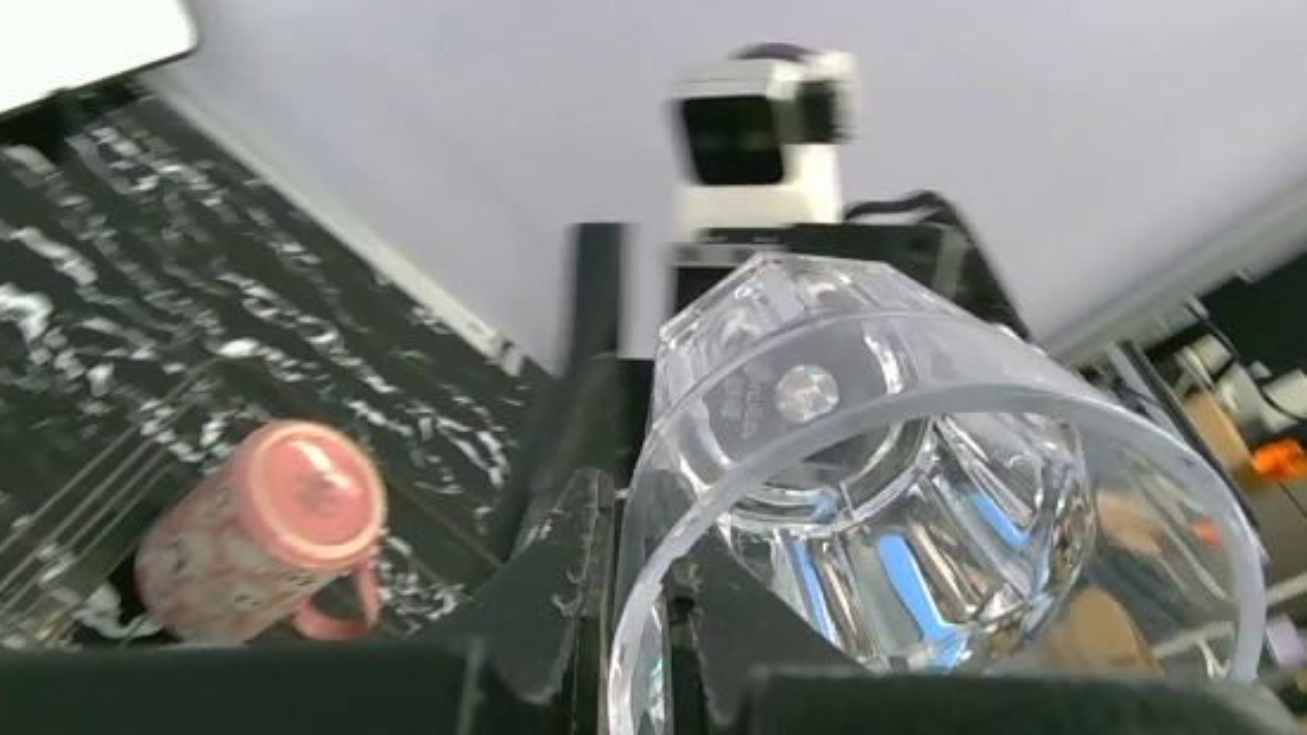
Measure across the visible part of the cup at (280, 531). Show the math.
Real size: about 13.3 cm
Opposite edges: (150, 531), (383, 531)
Size in pixels = 383 - 150 = 233 px
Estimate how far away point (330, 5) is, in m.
0.80
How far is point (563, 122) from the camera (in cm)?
83.3
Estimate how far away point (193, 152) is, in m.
0.75
